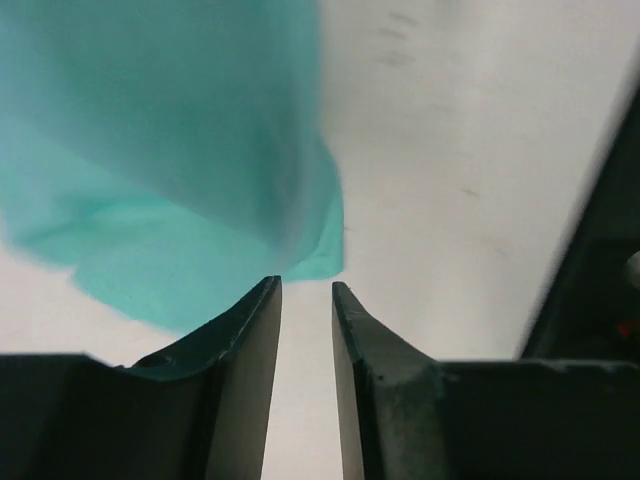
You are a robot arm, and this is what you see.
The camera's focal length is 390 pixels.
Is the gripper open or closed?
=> Partly open
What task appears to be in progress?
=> Apparently handling a piece of cloth
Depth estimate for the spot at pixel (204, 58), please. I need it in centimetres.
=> 18.7 cm.
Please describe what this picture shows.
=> A dark two-fingered gripper is positioned over a pale surface on which a piece of teal fabric lies, with a dark object at the right edge of the view.
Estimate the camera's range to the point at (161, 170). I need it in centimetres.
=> 22.1 cm.
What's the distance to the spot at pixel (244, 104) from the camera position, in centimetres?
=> 20.0 cm.
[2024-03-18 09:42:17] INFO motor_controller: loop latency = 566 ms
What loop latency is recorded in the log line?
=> The recorded loop latency is 566 ms.
